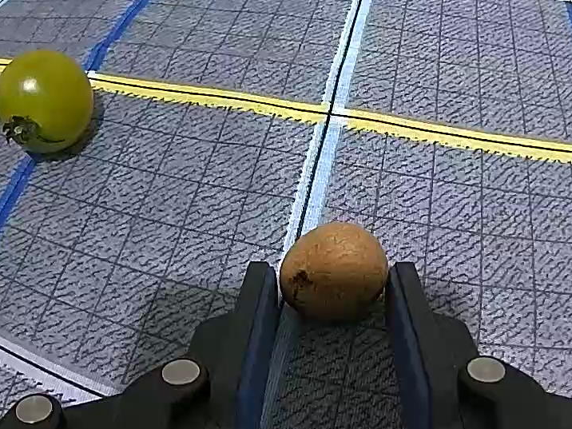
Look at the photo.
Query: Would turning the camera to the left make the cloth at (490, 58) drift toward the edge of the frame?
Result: Yes.
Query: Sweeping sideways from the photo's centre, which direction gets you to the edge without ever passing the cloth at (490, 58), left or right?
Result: Left.
